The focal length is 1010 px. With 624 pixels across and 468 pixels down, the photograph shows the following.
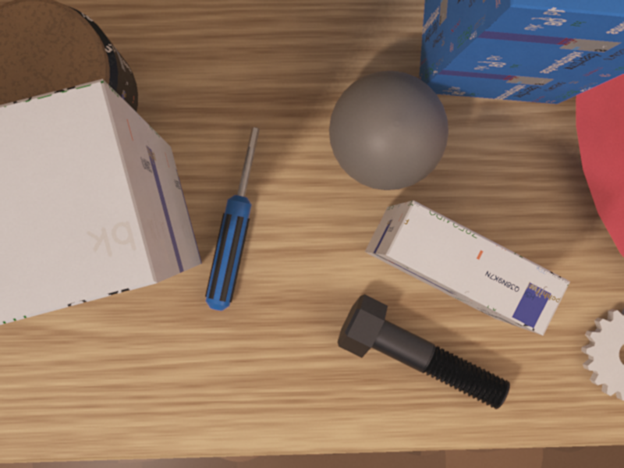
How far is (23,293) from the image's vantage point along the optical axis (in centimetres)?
28.7

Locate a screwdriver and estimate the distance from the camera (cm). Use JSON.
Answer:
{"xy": [232, 238], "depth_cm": 49.4}

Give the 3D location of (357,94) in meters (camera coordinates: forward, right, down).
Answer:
(0.463, 0.021, -0.064)

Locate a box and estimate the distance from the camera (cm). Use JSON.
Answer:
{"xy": [467, 266], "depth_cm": 42.2}

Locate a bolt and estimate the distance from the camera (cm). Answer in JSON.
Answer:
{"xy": [416, 352], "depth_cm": 49.0}

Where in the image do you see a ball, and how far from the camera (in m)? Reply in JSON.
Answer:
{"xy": [388, 130], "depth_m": 0.454}

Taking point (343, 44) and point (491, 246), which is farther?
point (343, 44)

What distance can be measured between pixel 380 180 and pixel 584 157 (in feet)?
0.352

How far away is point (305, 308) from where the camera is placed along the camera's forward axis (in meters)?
0.508

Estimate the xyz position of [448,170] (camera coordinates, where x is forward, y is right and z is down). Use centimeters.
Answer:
(51.2, 6.9, -3.2)

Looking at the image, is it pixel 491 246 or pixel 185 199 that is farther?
pixel 185 199

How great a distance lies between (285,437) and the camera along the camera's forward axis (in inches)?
19.97

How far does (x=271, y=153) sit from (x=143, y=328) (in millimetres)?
109

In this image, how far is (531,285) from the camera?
42.3 cm

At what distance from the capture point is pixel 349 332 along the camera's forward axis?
1.588ft

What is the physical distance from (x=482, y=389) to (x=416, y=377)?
0.116 ft

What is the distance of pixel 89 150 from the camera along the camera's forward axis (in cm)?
28.8

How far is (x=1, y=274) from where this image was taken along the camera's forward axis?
287mm

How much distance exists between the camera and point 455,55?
41.2 cm

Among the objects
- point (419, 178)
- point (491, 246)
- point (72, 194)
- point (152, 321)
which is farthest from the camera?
point (152, 321)

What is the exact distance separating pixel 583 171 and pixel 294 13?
0.164 metres
